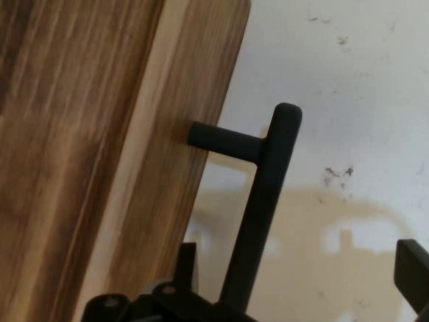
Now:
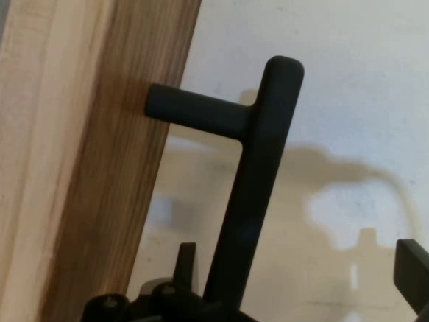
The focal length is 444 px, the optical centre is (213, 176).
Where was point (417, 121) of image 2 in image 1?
out of view
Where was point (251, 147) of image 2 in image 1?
moved
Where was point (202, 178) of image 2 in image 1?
hidden
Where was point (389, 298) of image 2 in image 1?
out of view
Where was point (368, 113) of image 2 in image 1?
out of view
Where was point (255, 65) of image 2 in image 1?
out of view
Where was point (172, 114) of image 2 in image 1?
moved
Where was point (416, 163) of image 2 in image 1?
out of view
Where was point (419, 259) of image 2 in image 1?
on the gripper
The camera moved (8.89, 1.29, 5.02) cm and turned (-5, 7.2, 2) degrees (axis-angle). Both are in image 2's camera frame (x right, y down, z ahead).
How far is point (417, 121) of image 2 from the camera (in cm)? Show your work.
Same point in image 1: out of view, so can't triangulate
Depth ≈ 22.9 cm
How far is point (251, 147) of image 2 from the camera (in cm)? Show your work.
Same point in image 1: it moved, so can't triangulate
Depth ≈ 16.3 cm
